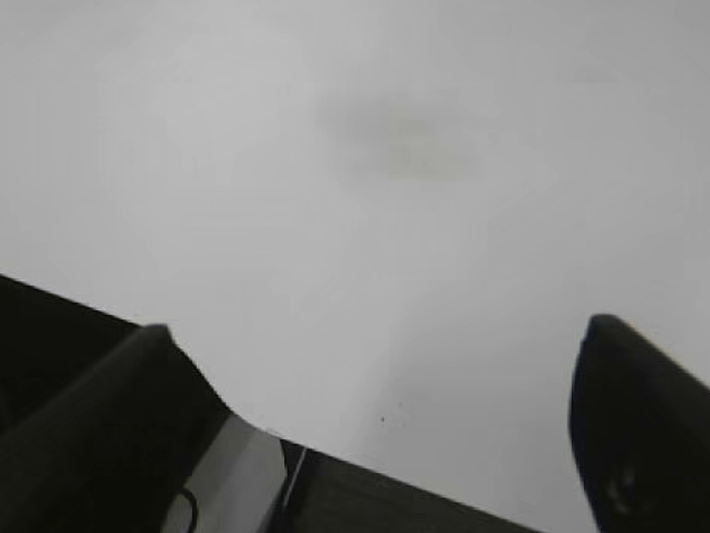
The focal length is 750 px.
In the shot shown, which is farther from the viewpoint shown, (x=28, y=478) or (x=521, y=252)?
(x=521, y=252)

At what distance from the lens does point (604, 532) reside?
0.111m

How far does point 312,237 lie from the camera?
12.04 inches

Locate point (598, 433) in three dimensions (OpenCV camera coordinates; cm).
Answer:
(3.5, 2.4, 11.0)

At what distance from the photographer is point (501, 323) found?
1.002 feet

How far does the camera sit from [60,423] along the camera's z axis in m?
0.091

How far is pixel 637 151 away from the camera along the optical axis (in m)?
0.293

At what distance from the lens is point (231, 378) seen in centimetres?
31.5

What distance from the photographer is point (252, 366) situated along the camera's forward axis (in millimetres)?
314

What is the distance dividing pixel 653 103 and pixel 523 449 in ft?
0.488

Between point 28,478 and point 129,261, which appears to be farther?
point 129,261

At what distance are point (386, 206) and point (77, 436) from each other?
22.3 cm

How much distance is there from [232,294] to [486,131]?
122mm

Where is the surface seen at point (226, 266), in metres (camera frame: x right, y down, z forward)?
(-0.052, 0.000, 0.310)

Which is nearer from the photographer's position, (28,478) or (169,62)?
(28,478)

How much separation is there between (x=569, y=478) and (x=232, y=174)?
185 millimetres

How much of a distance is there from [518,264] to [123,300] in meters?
0.161

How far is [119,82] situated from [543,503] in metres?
0.241

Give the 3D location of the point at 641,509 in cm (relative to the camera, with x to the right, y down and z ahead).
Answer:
(3.6, 3.1, 9.7)

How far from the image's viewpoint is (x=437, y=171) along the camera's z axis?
29.9 centimetres

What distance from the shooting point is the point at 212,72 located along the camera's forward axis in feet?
0.983
